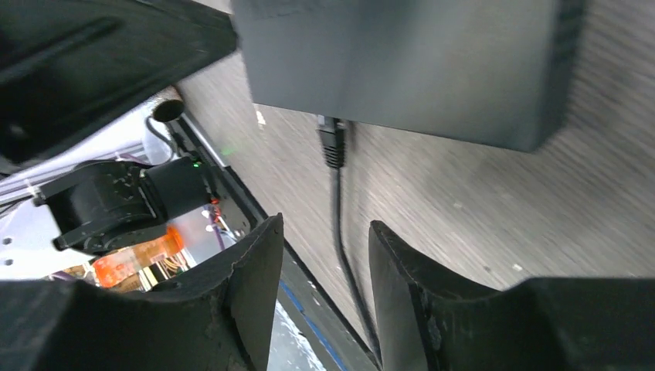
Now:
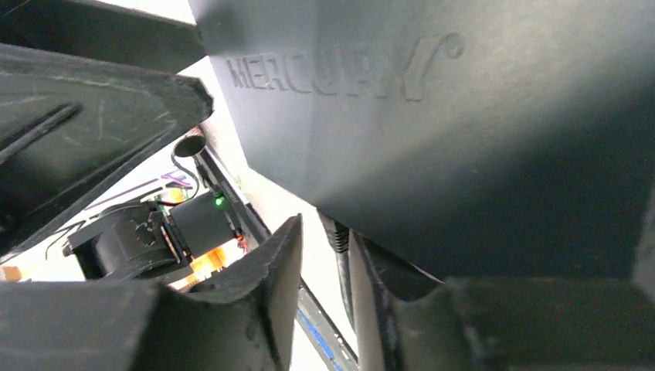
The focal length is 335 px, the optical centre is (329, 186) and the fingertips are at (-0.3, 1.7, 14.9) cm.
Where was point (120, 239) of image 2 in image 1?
[97, 191]
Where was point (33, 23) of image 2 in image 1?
out of view
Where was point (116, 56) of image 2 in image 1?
out of view
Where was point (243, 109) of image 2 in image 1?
[262, 43]
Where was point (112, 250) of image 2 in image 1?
[89, 200]
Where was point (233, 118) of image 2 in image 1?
[247, 58]
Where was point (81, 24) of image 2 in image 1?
out of view
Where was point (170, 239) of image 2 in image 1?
[146, 198]
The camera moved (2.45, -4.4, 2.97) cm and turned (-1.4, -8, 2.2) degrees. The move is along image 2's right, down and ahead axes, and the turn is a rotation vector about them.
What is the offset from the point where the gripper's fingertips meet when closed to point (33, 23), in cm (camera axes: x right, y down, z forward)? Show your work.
Same point in image 1: out of view, so can't triangulate
Depth ≈ 13.1 cm
Right of the camera = (x - centre x) × depth / focal length = (33 - 329) × 13.1 / 335 = -11.6 cm
Down from the camera = (y - centre y) × depth / focal length = (23 - 186) × 13.1 / 335 = -6.4 cm
From the fingertips = (right, down, depth) - fingertips = (-11.6, -6.4, 13.1) - (-0.3, 1.7, 14.9) = (-11.3, -8.1, -1.8) cm
Would the fingertips close on that exact spot? no
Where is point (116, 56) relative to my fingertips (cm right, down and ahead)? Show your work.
Same point in image 1: out of view, so can't triangulate
Depth ≈ 14.6 cm
Right of the camera ≈ -9.4 cm
Down from the camera ≈ -5.8 cm
From the fingertips = (right, down, depth) - fingertips = (-9.4, -5.8, 14.6) - (-0.3, 1.7, 14.9) = (-9.1, -7.5, -0.3) cm
Would the fingertips close on that exact spot? no
